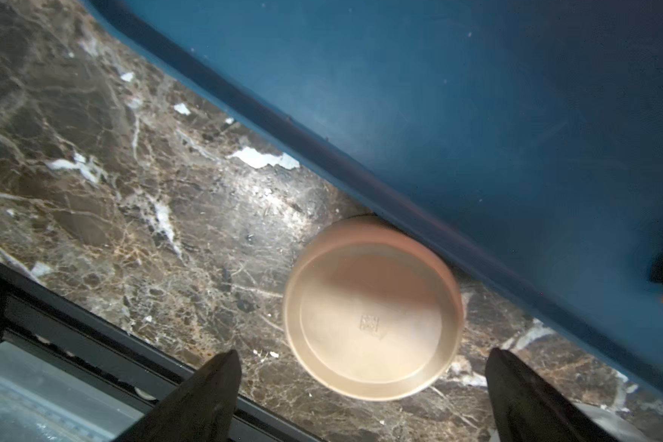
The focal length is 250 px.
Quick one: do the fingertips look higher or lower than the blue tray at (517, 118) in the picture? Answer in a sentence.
The fingertips are lower in the picture.
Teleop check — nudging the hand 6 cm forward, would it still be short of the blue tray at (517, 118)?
No.
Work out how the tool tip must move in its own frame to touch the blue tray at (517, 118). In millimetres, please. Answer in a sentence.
You'd move 59 mm to the right, 78 mm up and 39 mm forward.
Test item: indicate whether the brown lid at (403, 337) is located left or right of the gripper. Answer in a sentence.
With respect to the fingers, the brown lid at (403, 337) is located on the right.
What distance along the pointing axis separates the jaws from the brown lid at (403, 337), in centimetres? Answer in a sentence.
To be level with the brown lid at (403, 337), the gripper must still advance 1.1 cm.
